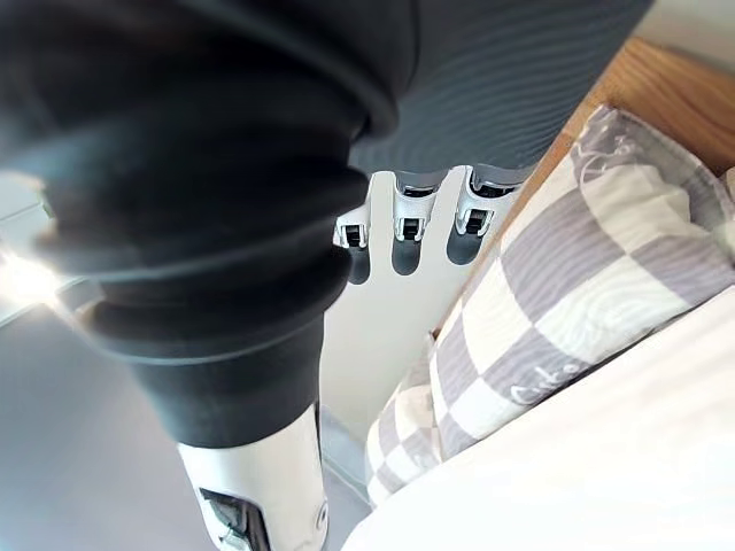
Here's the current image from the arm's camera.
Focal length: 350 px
Depth of the wooden headboard at x=654, y=80 from the viewer? In millimetres, please. No need to be exact. Say it as you would aloud.
Answer: four hundred seventy-five millimetres
Depth of the surface at x=484, y=356 from the viewer? In millimetres, please. No need to be exact. Say it as you would aloud.
Answer: five hundred twenty-three millimetres
Depth of the surface at x=464, y=402 from the viewer? In millimetres, please. No need to be exact. Say it as you would aloud.
Answer: six hundred five millimetres
Depth of the surface at x=494, y=372 from the viewer? In millimetres, please. No need to be exact. Say it as you would aloud.
Answer: five hundred twenty-three millimetres
